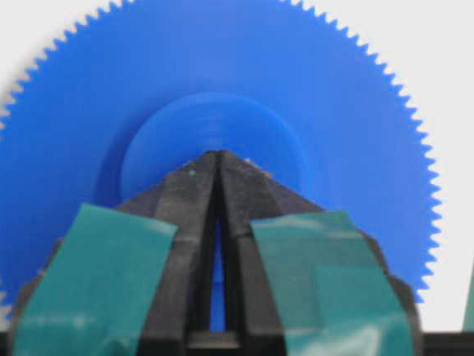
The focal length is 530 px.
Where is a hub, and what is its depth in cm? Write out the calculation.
Location: (214, 137)
Edges: (127, 148), (299, 140)
Apparent span = √((299 − 127)² + (148 − 140)²) = 172 px
True span ≈ 5.0 cm
Depth = focal length × true span ÷ apparent span = 530 × 5.0 ÷ 172 = 15.4 cm
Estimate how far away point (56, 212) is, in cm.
15.0
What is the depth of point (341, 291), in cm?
7.0
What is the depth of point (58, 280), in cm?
7.2
